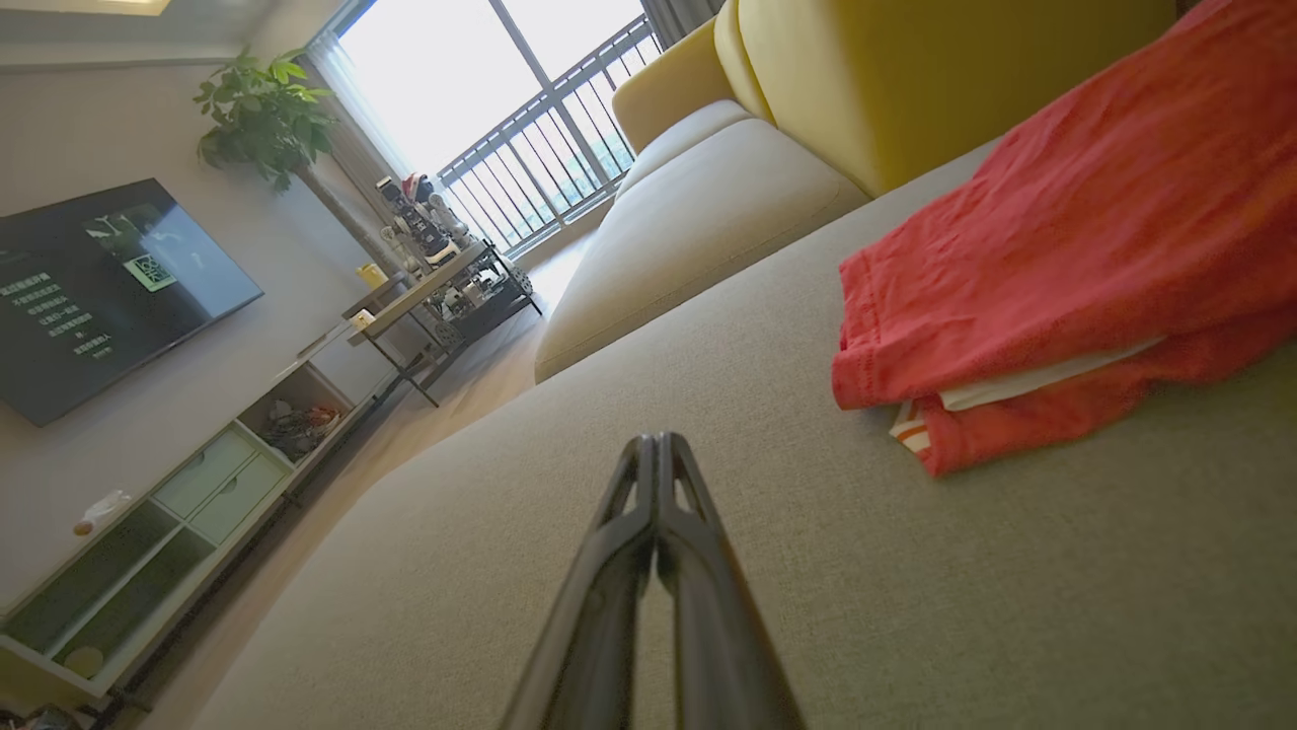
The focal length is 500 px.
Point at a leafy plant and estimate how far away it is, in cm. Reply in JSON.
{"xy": [258, 113], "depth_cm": 279.1}
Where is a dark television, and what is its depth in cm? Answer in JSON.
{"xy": [102, 295], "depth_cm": 205.2}
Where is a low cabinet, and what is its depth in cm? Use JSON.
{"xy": [173, 507], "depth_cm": 177.3}
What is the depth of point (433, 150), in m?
3.90
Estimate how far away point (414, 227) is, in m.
2.90
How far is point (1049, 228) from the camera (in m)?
0.20
